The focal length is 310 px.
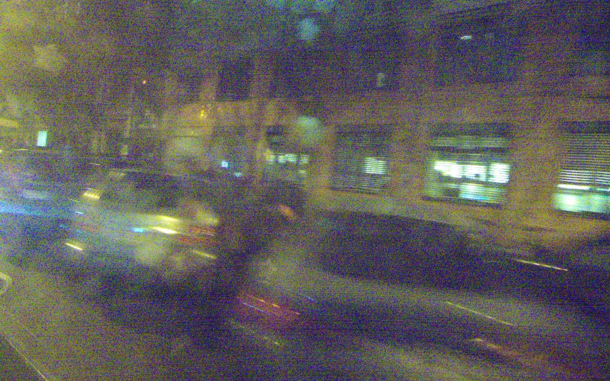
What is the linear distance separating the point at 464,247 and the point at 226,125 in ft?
50.4

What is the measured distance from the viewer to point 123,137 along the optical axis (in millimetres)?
20990

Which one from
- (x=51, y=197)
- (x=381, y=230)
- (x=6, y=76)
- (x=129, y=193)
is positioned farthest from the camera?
(x=6, y=76)

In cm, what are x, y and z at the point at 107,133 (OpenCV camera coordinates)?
(-1416, -448, 2232)

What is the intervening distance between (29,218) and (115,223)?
2.32 meters

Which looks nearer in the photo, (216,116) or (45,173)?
(45,173)

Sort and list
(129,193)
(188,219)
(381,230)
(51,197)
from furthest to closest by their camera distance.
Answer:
(51,197) → (129,193) → (188,219) → (381,230)

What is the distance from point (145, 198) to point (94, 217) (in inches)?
26.5

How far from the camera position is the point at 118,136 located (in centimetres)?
2179

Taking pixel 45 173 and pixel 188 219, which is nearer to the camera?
pixel 188 219

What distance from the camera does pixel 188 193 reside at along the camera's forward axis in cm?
349

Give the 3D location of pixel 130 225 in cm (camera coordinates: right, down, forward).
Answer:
(-181, 26, 322)

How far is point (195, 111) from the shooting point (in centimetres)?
1726

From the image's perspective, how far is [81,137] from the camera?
2381cm

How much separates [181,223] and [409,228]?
7.57 feet

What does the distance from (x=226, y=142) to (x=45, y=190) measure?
11.7 m

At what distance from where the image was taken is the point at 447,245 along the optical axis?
73.8 inches

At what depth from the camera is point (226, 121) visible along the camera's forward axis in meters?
16.0

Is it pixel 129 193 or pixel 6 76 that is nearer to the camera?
pixel 129 193

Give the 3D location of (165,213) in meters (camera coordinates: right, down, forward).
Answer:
(-1.51, 0.15, 3.35)

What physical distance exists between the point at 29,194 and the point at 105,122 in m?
21.1

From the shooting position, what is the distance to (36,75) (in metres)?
16.2

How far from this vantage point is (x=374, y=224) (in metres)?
2.20
